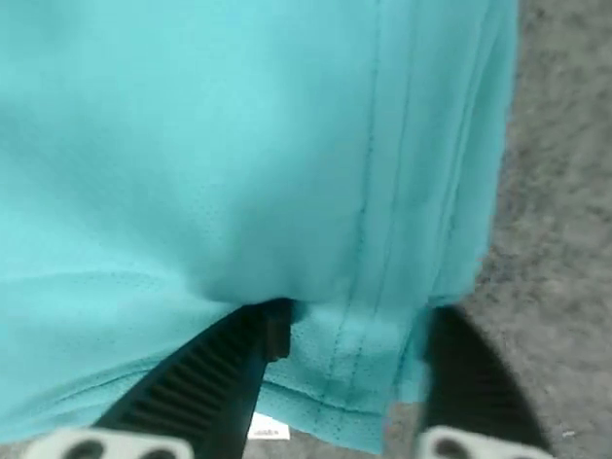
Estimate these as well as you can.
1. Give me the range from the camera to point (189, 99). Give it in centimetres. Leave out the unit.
9.8
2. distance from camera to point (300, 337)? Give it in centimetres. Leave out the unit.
12.3
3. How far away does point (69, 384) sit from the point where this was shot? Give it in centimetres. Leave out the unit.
13.2
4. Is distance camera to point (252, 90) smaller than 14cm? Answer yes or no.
Yes.
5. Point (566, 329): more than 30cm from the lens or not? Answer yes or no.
No.
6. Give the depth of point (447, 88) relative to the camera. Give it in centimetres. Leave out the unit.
9.1
